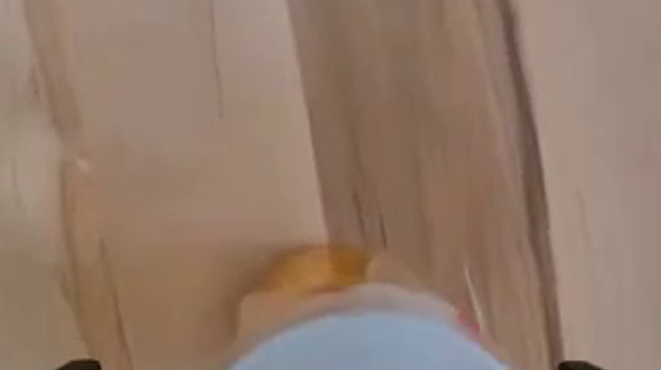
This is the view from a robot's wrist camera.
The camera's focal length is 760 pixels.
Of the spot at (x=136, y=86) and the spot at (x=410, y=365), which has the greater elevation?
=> spot at (x=410, y=365)
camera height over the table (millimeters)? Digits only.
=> 151
